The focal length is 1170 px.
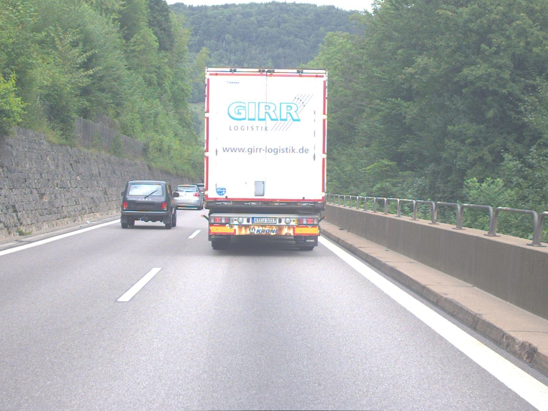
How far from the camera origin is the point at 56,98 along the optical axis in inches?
1670

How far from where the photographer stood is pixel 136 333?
11896mm

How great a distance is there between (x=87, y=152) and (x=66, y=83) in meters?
4.44

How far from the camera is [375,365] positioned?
9921 millimetres

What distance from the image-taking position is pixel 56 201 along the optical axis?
121ft

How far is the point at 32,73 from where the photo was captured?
3596 cm

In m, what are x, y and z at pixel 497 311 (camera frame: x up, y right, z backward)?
(-1.17, 2.48, -12.99)

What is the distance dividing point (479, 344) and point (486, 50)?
41997mm

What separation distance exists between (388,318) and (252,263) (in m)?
8.86

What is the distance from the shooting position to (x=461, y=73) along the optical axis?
51.5m

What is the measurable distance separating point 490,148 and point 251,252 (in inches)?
894

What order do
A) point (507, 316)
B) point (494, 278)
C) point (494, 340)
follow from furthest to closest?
point (494, 278), point (507, 316), point (494, 340)

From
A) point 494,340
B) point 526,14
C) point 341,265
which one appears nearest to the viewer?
point 494,340

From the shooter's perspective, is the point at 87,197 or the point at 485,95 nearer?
the point at 87,197

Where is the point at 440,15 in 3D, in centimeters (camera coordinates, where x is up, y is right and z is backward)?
(944, 831, -5855)

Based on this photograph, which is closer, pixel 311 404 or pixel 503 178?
pixel 311 404

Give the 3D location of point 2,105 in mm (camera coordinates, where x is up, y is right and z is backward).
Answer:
(2607, -7145, -30878)

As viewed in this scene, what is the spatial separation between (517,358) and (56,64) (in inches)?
1389

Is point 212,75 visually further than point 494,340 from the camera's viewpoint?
Yes

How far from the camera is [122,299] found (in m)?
15.2

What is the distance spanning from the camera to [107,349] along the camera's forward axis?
10.6 m

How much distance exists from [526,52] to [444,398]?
126ft

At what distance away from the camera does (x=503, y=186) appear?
42748 millimetres
